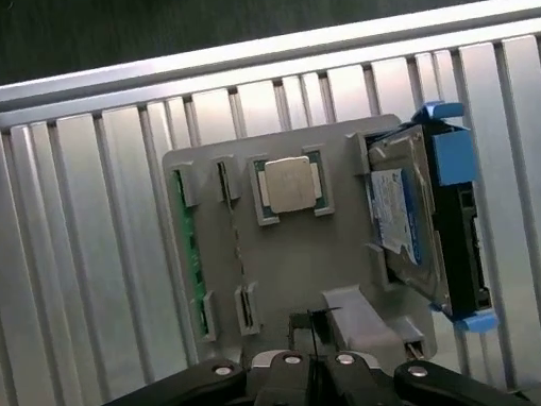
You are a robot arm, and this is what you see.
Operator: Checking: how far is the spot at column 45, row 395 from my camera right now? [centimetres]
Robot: Roughly 37.6 centimetres.
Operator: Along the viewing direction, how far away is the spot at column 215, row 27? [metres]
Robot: Roughly 1.180 metres.
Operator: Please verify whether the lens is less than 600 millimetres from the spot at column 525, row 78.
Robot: Yes.
